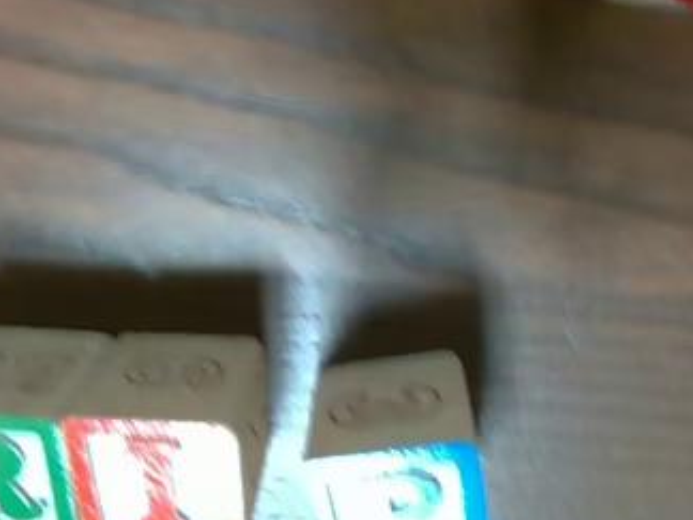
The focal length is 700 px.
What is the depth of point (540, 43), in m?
0.113
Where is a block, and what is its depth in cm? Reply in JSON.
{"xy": [392, 467], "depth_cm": 11.7}
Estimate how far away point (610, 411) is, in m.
0.146
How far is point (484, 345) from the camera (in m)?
0.139
